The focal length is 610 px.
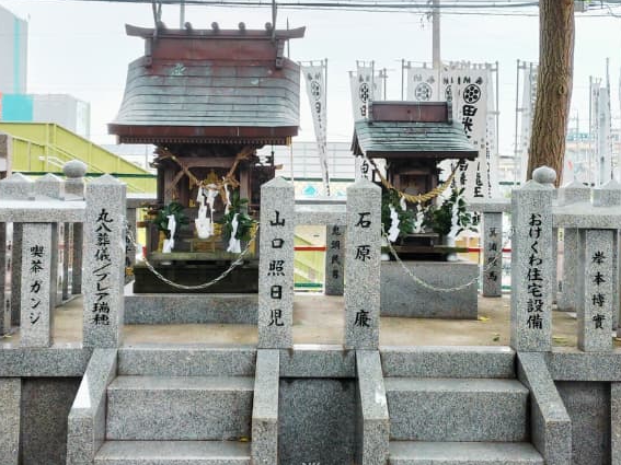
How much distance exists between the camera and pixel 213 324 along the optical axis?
7981mm

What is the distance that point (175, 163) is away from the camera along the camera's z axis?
9.05 meters

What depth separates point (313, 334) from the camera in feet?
24.4

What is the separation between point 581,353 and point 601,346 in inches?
9.4

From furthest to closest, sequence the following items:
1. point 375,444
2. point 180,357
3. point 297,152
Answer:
point 297,152, point 180,357, point 375,444

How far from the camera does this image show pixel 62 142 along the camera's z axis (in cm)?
1995

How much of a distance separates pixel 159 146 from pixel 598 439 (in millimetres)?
6715

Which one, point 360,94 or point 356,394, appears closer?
point 356,394

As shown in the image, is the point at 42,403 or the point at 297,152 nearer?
the point at 42,403

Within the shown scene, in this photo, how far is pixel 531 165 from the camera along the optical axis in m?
9.86

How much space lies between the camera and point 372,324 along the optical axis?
639 centimetres

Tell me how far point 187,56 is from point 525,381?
6.88 metres

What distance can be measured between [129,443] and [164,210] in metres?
3.65

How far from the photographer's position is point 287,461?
6.39 meters

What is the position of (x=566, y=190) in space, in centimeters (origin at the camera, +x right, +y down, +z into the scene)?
(403, -65, 946)

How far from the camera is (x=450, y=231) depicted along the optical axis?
9.25m

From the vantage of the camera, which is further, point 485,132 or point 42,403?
point 485,132

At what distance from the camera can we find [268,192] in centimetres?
639

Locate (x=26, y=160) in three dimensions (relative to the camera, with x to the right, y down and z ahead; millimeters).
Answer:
(-8055, -2053, 17507)

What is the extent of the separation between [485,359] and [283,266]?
92.8 inches

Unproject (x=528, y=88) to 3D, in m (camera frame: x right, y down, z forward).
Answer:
(5.34, -3.54, 14.78)

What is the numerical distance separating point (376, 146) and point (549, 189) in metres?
3.35

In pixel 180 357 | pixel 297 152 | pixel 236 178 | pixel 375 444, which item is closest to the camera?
pixel 375 444
